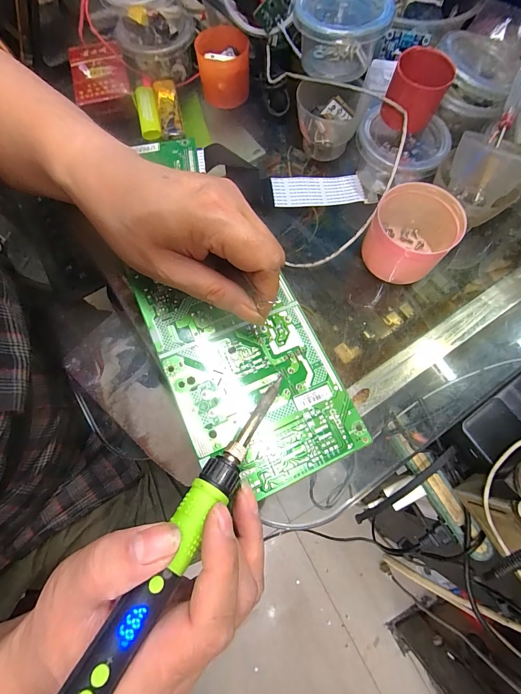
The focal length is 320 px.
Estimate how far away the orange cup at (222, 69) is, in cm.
32.3
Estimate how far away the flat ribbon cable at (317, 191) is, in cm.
30.6
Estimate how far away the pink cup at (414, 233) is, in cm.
26.2
